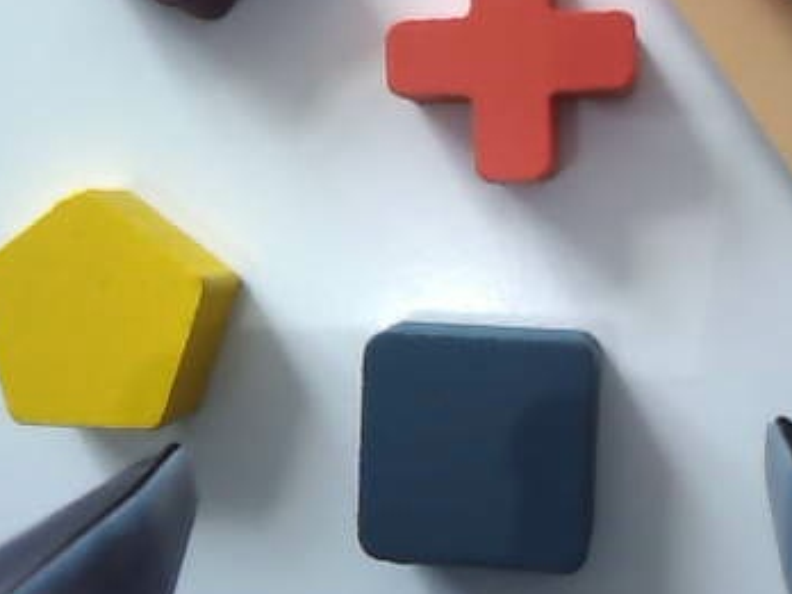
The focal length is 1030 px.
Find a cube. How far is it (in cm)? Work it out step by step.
Pixel: (481, 415)
Endpoints: (471, 567), (485, 326)
Apparent size = √((485 − 471)² + (567 − 326)²) = 241 px
True size ≈ 3.6 cm
Depth = focal length × true size ÷ apparent size = 1030 × 3.6 ÷ 241 = 15.4 cm
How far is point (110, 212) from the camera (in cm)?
15.7
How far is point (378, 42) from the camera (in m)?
0.164
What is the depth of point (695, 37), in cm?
15.6
